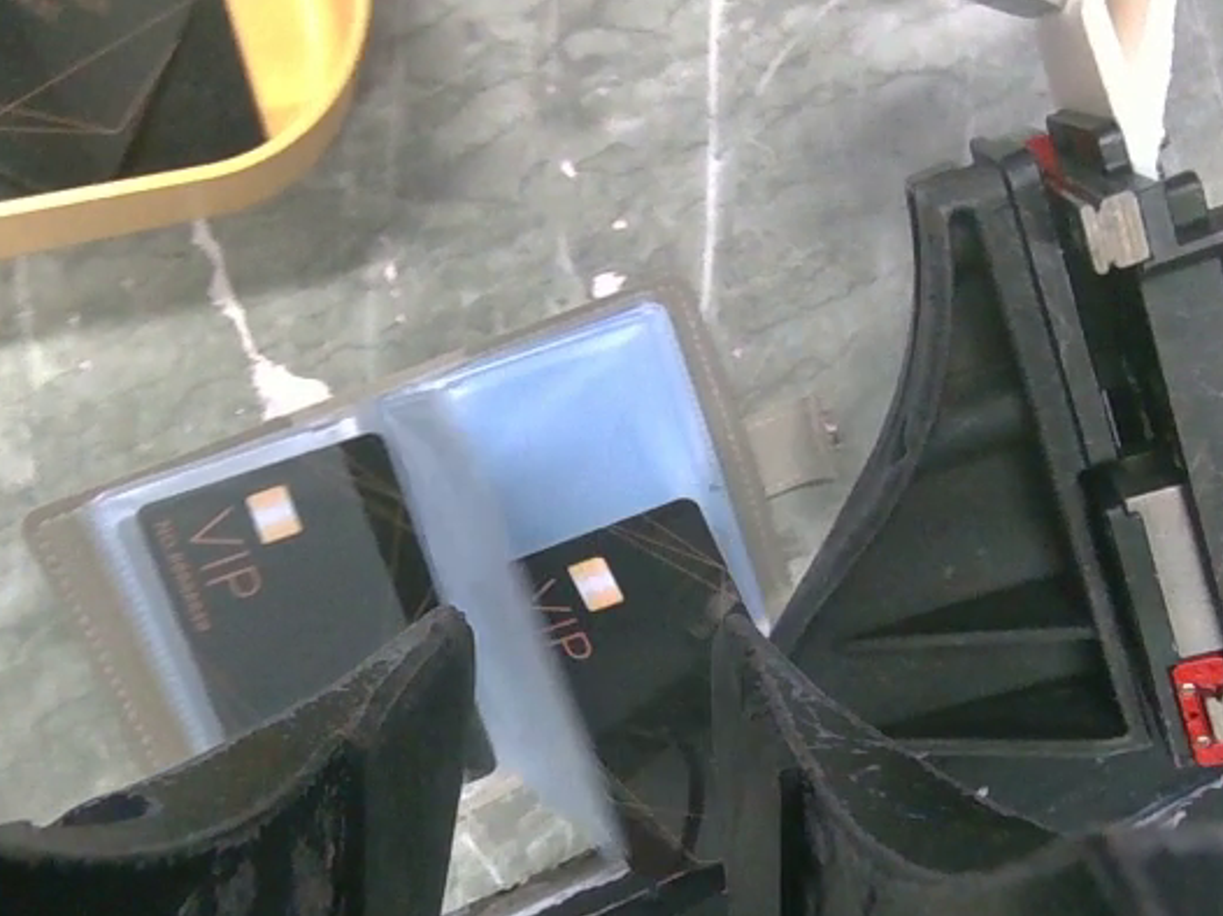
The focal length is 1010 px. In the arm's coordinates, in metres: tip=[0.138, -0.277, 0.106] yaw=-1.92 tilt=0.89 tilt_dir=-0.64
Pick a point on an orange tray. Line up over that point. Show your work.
Orange tray: at (119, 194)
Spot straight below the gripper: (499, 580)
Offset right in the image ~ -0.071 m
Offset up in the image ~ 0.072 m
Image right, in the arm's axes = (cos(yaw), sin(yaw)) = (cos(-1.92), sin(-1.92)) = (-0.342, -0.940)
Image up, in the arm's axes = (-sin(yaw), cos(yaw)) = (0.940, -0.342)
Move = offset right * image right + offset up * image up = -0.071 * (-0.342, -0.940) + 0.072 * (0.940, -0.342) = (0.092, 0.042) m
New position = tip + move = (0.138, -0.277) + (0.092, 0.042) = (0.230, -0.235) m
Distance to move = sqrt(0.092**2 + 0.042**2) = 0.101 m
Already lined up (within 0.02 m)? 0.101 >= 0.02, so no
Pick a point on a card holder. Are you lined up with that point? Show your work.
Card holder: at (580, 403)
Spot straight below the gripper: (499, 580)
Offset right in the image ~ 0.023 m
Offset up in the image ~ 0.039 m
Image right, in the arm's axes = (cos(yaw), sin(yaw)) = (cos(-1.92), sin(-1.92)) = (-0.342, -0.940)
Image up, in the arm's axes = (-sin(yaw), cos(yaw)) = (0.940, -0.342)
Move = offset right * image right + offset up * image up = 0.023 * (-0.342, -0.940) + 0.039 * (0.940, -0.342) = (0.029, -0.035) m
New position = tip + move = (0.138, -0.277) + (0.029, -0.035) = (0.167, -0.312) m
Distance to move = sqrt(0.029**2 + (-0.035)**2) = 0.045 m
Lined up (within 0.02 m)? 0.045 >= 0.02, so no
